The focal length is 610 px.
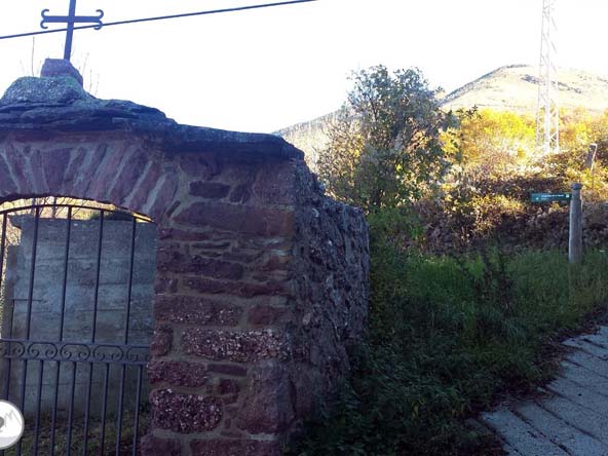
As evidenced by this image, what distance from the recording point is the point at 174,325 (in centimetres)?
349

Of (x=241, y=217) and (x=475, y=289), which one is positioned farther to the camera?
(x=475, y=289)

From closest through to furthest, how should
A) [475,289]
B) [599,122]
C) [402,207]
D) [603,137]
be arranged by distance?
[475,289] → [402,207] → [603,137] → [599,122]

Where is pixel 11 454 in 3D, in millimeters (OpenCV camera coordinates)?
(-2231, 1729, 4683)

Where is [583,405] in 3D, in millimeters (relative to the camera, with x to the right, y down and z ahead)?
(2108, 1335, 4584)

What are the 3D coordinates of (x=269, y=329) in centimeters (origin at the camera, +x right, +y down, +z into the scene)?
(-19, 56, 340)

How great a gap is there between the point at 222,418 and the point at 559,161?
12492 mm

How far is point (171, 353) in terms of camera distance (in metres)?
3.47

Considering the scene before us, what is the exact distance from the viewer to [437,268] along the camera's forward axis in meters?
7.79

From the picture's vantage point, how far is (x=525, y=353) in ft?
17.5

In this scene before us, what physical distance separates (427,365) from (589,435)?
129cm

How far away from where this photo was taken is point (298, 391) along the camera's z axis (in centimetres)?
360

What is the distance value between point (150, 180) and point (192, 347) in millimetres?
982

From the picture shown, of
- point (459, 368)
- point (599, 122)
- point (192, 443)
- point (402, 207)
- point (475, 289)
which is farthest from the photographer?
point (599, 122)

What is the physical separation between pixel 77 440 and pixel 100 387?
72cm

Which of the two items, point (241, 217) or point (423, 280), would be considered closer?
point (241, 217)

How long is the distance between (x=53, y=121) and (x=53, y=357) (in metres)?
1.41

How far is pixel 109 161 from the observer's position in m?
3.51

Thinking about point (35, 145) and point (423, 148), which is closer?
point (35, 145)

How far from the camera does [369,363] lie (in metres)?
4.69

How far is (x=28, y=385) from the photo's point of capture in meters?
5.57

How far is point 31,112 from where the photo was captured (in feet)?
11.5

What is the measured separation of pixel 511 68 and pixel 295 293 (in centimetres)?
6013
